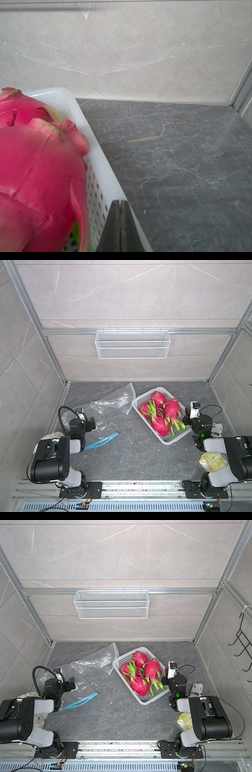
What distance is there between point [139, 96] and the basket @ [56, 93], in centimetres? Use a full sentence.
The segment joining point [139, 96] and the basket @ [56, 93] has a length of 29.6 centimeters.
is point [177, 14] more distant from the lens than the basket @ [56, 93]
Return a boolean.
True
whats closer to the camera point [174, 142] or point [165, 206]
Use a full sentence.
From the camera's viewpoint, the closer of point [174, 142] and point [165, 206] is point [165, 206].
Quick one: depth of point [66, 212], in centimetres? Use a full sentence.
The range from the camera to point [66, 212] is 8.3 centimeters.
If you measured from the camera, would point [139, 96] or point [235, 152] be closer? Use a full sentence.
Of point [139, 96] and point [235, 152], the shallower in depth is point [235, 152].
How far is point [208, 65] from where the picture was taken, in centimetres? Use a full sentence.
From the lens, point [208, 65] is about 39.2 centimeters away.
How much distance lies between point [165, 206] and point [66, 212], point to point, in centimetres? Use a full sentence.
The distance separating point [165, 206] and point [66, 212] is roughly 16.9 centimeters.
